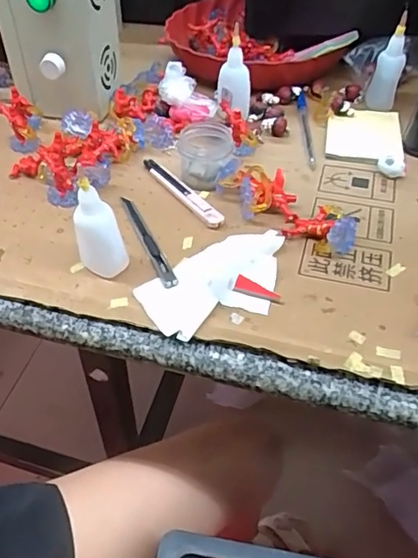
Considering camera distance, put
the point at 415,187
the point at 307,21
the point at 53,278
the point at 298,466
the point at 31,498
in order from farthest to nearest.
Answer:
the point at 298,466
the point at 307,21
the point at 415,187
the point at 31,498
the point at 53,278

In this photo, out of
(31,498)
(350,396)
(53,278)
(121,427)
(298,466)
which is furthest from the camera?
(298,466)

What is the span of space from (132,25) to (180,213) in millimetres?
550

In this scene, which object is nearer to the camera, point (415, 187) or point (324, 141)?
point (415, 187)

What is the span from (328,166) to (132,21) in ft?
1.713

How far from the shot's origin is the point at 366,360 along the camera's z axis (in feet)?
1.192

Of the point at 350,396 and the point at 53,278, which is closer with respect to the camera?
the point at 350,396

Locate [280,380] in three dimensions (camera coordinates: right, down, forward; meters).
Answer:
(0.049, 0.071, 0.365)

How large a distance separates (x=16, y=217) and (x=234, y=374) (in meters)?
0.264

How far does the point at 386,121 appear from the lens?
2.012 ft

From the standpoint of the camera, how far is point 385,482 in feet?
3.438

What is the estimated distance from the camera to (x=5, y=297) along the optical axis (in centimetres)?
41.2

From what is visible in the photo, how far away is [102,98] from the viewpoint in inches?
24.47

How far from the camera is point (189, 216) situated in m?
0.479

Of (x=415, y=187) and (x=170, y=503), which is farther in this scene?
(x=415, y=187)

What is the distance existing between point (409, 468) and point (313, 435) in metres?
0.193

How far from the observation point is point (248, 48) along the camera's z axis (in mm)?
691

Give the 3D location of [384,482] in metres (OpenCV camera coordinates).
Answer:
(0.345, 0.402, 1.048)

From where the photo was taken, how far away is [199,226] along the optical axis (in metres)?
0.468

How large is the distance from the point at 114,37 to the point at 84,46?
0.066 m

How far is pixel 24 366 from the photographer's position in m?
1.412

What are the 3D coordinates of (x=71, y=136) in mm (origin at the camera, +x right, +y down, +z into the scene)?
(-148, -152, 529)

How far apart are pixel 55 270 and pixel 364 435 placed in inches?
36.01
